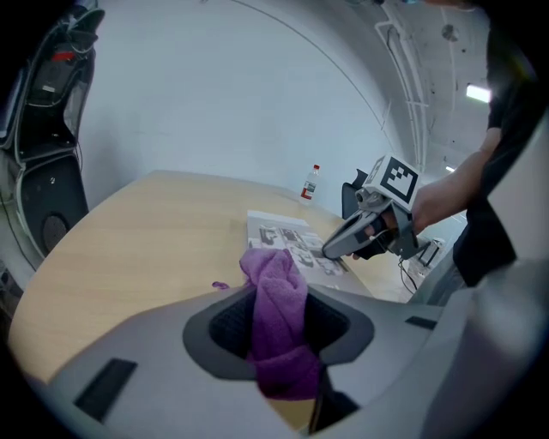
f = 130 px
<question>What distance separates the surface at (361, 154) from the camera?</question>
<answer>1.518 meters</answer>
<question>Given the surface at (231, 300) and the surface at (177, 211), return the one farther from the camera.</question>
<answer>the surface at (177, 211)</answer>
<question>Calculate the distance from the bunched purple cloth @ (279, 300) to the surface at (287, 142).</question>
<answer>1.149 meters</answer>
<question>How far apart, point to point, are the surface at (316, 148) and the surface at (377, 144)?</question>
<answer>1.484 meters</answer>
